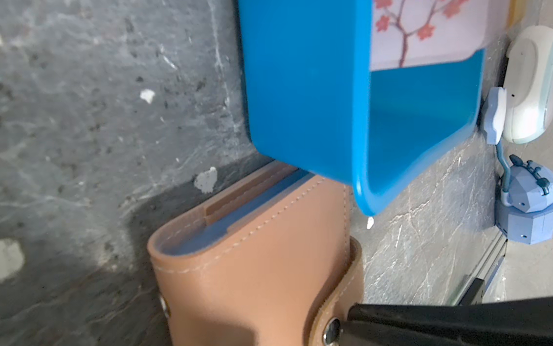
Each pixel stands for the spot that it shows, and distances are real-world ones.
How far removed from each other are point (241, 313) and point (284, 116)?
50 millimetres

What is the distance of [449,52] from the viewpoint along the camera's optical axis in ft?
0.259

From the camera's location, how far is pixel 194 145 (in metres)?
0.085

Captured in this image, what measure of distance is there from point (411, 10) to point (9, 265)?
9.6 cm

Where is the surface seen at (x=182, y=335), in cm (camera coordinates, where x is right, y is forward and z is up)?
(-2.4, 7.8, -3.9)

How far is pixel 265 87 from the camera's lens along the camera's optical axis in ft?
0.283

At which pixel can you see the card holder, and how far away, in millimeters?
(255, 281), 88 millimeters

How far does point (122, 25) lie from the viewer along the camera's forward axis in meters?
0.068

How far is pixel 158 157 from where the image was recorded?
0.078m

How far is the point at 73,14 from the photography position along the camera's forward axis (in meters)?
0.061

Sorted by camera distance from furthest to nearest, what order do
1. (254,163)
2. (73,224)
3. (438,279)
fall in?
(438,279) > (254,163) > (73,224)

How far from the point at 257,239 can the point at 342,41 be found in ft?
0.156

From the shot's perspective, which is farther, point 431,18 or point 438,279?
point 438,279

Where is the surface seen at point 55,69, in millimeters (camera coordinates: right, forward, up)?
(-42, 59, 18)

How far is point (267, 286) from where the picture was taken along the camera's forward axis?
0.092 m

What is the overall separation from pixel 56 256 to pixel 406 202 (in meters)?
0.192

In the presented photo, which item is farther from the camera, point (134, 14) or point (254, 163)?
point (254, 163)

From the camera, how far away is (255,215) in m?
0.087
